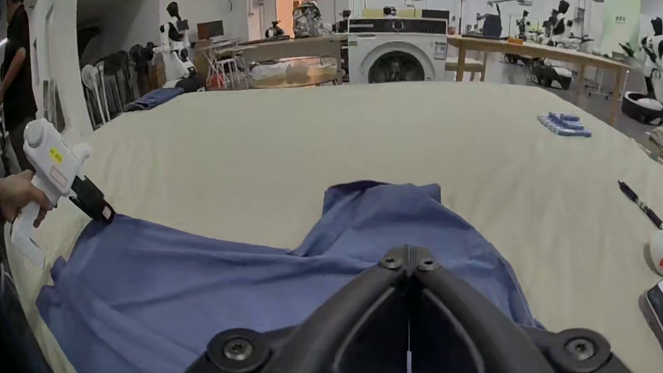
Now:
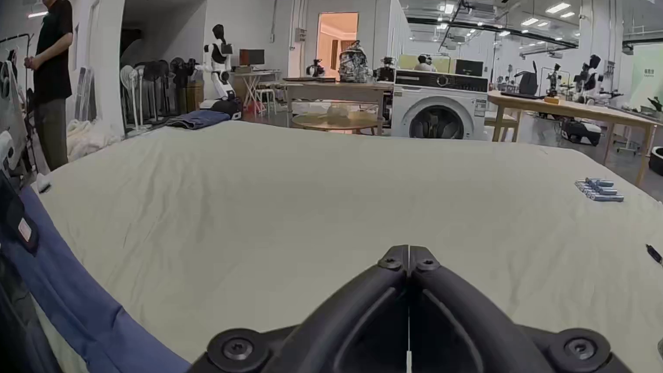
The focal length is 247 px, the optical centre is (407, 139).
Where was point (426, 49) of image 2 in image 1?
[391, 2]
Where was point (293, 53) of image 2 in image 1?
[252, 19]
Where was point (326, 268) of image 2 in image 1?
[255, 218]
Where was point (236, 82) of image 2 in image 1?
[196, 57]
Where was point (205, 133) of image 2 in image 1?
[159, 111]
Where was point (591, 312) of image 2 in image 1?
[553, 255]
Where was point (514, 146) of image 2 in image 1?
[474, 84]
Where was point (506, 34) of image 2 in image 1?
out of view
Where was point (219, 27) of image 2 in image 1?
[173, 5]
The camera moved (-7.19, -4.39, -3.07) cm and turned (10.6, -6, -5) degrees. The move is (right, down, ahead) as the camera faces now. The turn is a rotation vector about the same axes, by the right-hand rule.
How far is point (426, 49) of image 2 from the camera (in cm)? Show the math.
Same point in image 1: (391, 2)
Lens distortion: too large to triangulate
Estimated depth ≈ 822.5 cm
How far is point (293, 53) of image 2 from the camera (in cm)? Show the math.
Same point in image 1: (252, 19)
Lens distortion: too large to triangulate
Estimated depth ≈ 571.6 cm
